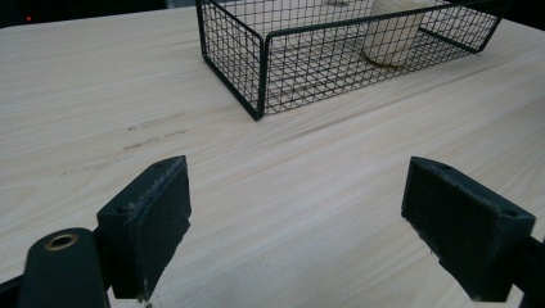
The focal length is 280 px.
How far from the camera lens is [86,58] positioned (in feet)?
1.121

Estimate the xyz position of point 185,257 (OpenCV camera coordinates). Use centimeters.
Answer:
(-5.3, 6.3, 17.0)

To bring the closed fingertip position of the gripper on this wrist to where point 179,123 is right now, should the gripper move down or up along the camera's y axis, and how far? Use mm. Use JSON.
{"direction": "up", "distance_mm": 36}

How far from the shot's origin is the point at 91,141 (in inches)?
9.34

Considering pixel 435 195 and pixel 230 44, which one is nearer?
pixel 435 195

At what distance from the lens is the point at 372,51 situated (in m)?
0.348

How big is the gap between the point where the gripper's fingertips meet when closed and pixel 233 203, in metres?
0.098

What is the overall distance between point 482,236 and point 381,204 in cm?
14.0

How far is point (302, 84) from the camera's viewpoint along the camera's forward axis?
31.8 centimetres

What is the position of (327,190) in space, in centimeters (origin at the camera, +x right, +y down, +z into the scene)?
(4.1, 2.7, 21.1)

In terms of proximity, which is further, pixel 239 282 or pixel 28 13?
pixel 28 13

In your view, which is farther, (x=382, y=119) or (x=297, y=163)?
(x=382, y=119)

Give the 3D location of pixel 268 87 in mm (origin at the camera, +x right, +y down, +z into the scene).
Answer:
(-5, -72, 302)

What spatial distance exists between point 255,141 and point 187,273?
122mm

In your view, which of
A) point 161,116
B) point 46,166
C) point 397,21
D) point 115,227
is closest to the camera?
point 115,227

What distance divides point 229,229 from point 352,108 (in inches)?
7.11

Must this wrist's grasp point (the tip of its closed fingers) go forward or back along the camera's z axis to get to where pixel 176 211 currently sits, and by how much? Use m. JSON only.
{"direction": "back", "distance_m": 0.025}

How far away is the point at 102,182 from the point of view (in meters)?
0.207

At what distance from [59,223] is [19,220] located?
0.090 ft

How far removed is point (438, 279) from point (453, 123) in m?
0.174

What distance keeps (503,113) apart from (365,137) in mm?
168

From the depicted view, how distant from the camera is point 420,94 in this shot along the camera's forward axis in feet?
1.033

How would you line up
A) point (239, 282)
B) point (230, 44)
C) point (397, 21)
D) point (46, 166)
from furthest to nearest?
point (230, 44) → point (397, 21) → point (46, 166) → point (239, 282)

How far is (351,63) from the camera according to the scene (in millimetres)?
363

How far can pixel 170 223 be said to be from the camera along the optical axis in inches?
3.30

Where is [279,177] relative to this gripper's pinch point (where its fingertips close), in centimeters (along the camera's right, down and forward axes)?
(-0.4, 1.1, 10.5)

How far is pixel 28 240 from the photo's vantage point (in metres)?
0.173
